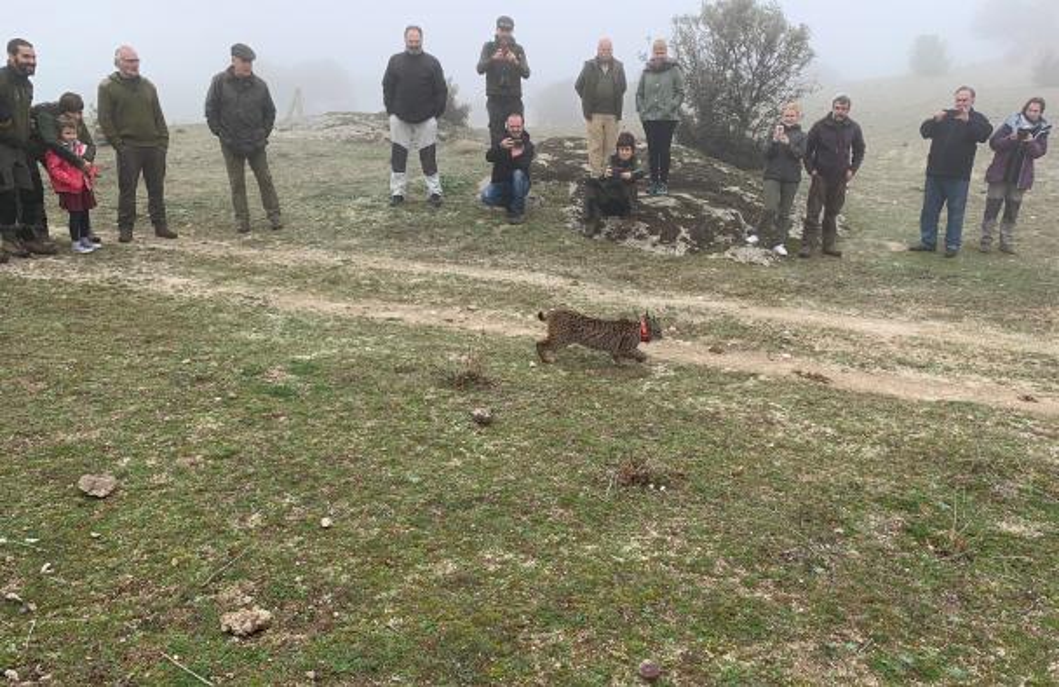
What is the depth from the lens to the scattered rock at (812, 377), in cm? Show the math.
Edge pixels: (792, 371), (831, 380)
Real size across the line of sight ≈ 34.9 cm
Size in the image = √((831 − 792)² + (380 − 371)²) = 40 px
Focal length ≈ 760 px
Depth = focal length × real size ÷ size in the image = 760 × 34.9 ÷ 40 = 663.1 cm
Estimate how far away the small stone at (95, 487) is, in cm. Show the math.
Edge pixels: (76, 487), (118, 485)
Real size across the line of sight ≈ 23.2 cm
Size in the image = √((118 − 76)² + (487 − 485)²) = 42 px
Depth = focal length × real size ÷ size in the image = 760 × 23.2 ÷ 42 = 419.8 cm
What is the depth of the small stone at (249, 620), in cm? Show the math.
Edge pixels: (220, 629), (272, 614)
Real size across the line of sight ≈ 23.6 cm
Size in the image = √((272 − 220)² + (629 − 614)²) = 54 px
Depth = focal length × real size ÷ size in the image = 760 × 23.6 ÷ 54 = 332.1 cm
